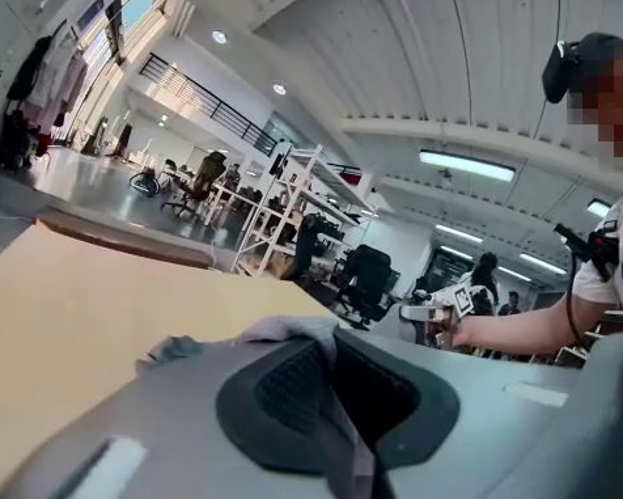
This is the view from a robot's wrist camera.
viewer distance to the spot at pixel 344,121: 2.77 metres
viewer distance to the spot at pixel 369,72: 1.65 metres
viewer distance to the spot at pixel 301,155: 2.41 metres
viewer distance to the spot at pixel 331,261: 3.41 metres
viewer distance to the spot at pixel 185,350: 0.29 metres
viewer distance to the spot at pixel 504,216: 2.63 metres
